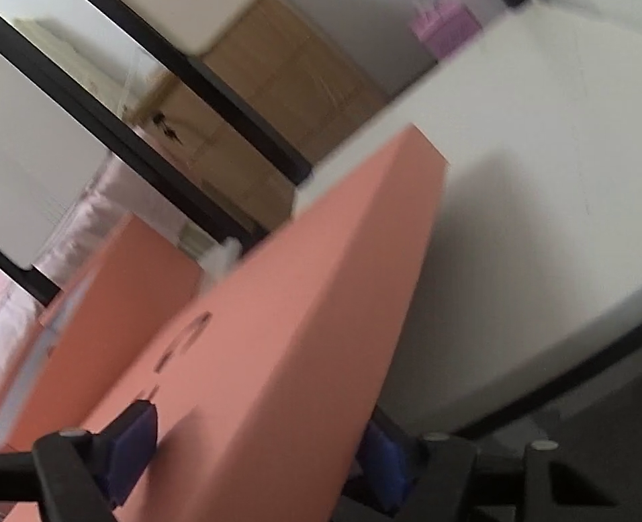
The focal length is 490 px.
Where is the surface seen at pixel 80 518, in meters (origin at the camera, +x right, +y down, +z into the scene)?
(-0.034, 0.037, 0.059)

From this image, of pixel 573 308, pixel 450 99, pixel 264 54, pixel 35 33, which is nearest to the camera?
pixel 573 308

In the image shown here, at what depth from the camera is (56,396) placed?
1.213ft

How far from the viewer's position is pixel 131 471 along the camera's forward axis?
110 mm

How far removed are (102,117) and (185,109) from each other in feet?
1.51

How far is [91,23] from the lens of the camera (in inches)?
48.65

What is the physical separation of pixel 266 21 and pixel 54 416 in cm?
83.1

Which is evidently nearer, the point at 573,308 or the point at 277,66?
the point at 573,308

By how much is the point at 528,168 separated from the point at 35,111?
57.3 cm

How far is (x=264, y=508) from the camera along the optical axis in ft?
0.32

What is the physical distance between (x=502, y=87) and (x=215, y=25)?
0.30 meters

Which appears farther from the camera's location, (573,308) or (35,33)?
(35,33)

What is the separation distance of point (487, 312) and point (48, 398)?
1.127 ft

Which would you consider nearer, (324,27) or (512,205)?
(512,205)

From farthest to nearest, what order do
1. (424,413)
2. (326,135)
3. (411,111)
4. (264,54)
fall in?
(326,135) → (264,54) → (411,111) → (424,413)

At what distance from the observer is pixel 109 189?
1023 millimetres

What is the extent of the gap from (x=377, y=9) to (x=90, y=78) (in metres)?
0.83

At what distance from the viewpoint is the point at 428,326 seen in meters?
0.28

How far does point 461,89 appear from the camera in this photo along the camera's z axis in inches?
16.76

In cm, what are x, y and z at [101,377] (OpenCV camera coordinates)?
(-19.8, 10.6, 41.6)

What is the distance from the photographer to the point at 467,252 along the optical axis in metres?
0.29

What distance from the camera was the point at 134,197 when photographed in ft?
3.49

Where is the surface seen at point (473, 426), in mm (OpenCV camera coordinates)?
(76, 78, 228)
